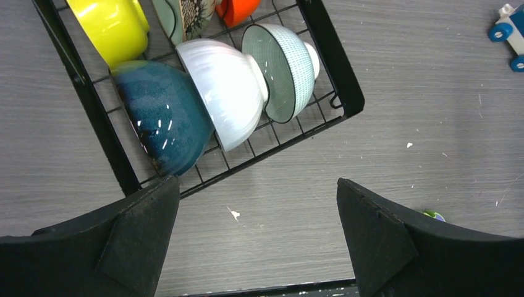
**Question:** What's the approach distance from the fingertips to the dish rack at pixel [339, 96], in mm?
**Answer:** 201 mm.

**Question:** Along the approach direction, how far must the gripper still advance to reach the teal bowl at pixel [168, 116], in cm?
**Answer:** 8.0 cm.

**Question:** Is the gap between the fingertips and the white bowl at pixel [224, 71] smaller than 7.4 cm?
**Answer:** No.

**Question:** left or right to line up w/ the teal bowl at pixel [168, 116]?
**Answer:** Left.

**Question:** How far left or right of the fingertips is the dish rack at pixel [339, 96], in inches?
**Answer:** Right: 4.2 in.

